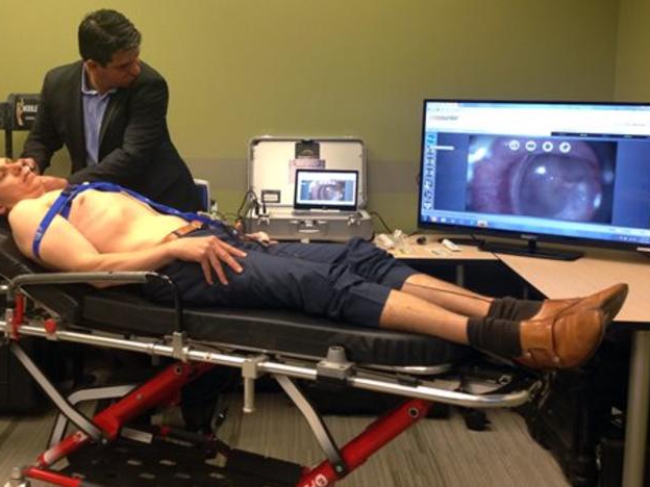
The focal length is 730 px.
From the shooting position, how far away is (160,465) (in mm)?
2030

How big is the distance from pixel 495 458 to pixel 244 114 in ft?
6.03

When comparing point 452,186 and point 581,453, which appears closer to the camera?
point 581,453

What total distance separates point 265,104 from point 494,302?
186 centimetres

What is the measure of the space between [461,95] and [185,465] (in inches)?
82.7

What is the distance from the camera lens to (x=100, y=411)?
223 cm

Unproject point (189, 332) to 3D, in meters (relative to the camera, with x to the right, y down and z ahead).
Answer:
(-0.34, 0.22, 1.84)

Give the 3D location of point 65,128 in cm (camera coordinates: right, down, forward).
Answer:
(-101, -45, 282)

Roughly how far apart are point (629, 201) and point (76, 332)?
6.53 ft

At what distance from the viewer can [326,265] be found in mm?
1907

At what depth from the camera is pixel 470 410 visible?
2940 mm

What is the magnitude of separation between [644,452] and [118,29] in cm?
209

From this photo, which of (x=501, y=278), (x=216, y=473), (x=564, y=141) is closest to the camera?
(x=216, y=473)

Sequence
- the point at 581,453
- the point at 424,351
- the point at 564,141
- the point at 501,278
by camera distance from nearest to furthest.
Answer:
the point at 424,351 → the point at 581,453 → the point at 564,141 → the point at 501,278

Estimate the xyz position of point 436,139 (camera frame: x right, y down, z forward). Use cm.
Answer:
(47, -44, 310)

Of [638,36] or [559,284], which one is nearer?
[559,284]

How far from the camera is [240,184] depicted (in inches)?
135

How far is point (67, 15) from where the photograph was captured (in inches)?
130

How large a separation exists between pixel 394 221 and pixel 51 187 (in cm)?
164

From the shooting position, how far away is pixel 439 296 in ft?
6.38

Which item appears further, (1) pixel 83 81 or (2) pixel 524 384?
(1) pixel 83 81

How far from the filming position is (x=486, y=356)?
5.70 ft

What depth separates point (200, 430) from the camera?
2.36 meters
